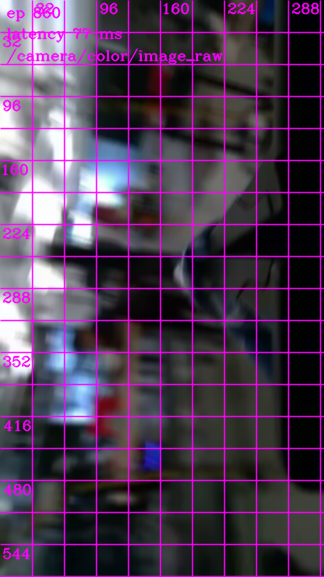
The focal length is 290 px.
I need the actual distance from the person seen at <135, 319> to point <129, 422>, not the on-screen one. 77 centimetres.
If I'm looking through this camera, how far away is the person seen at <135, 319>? 239 centimetres.
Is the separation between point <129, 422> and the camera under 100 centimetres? No.
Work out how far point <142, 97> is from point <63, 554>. 242 centimetres.
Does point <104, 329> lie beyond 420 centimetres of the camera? No.
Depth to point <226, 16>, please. 178 centimetres.
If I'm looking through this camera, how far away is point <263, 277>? 6 centimetres.
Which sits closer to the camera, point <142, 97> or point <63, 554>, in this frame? Point <63, 554>.
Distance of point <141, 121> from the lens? 217 centimetres.
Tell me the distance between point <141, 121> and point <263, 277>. 245 centimetres.
